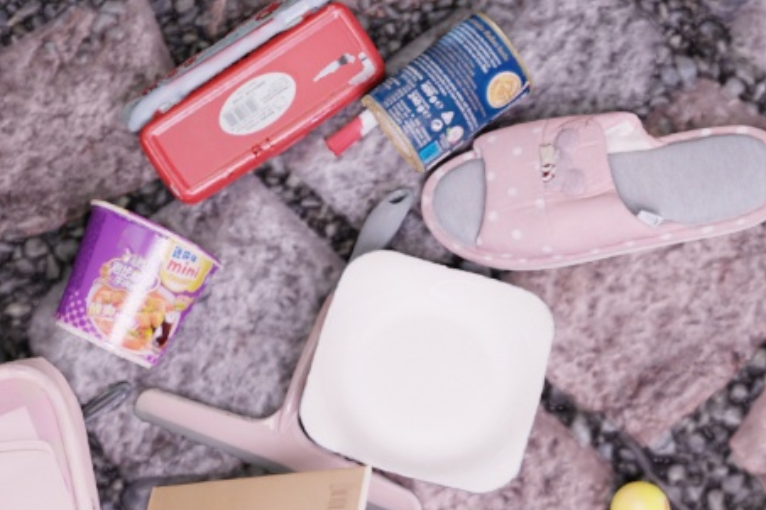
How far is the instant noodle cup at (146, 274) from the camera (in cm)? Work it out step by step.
Endpoints: (90, 204), (216, 268)
True span ≈ 10.7 cm
Apparent span = √((216 − 90)² + (268 − 204)²) = 141 px
Focal length ≈ 1550 px
Depth = focal length × true span / apparent span = 1550 × 10.7 / 141 = 117.6 cm
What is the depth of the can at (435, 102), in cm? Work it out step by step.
Endpoints: (389, 138), (511, 44)
True span ≈ 11.9 cm
Apparent span = √((511 − 389)² + (138 − 44)²) = 154 px
Depth = focal length × true span / apparent span = 1550 × 11.9 / 154 = 119.8 cm
